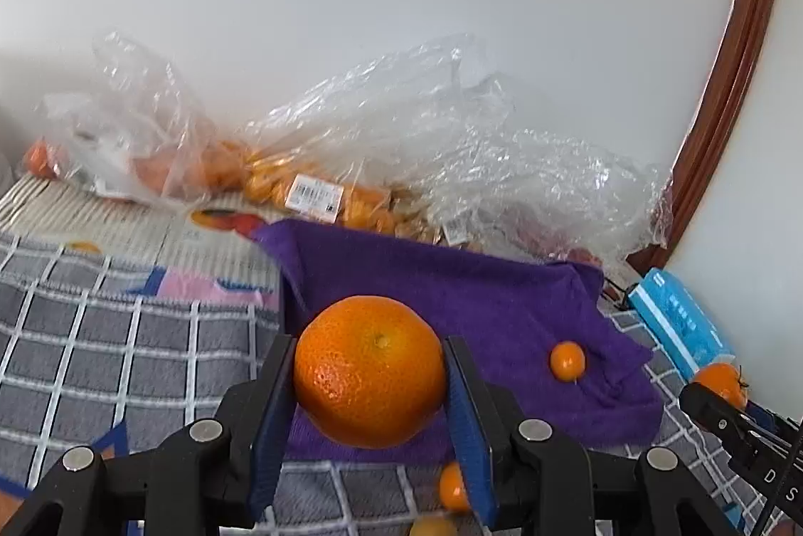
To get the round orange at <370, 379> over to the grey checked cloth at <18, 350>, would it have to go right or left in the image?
left
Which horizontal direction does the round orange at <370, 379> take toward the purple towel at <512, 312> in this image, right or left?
right
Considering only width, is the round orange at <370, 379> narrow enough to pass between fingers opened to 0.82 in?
no
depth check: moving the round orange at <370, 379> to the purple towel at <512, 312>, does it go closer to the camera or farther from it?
farther
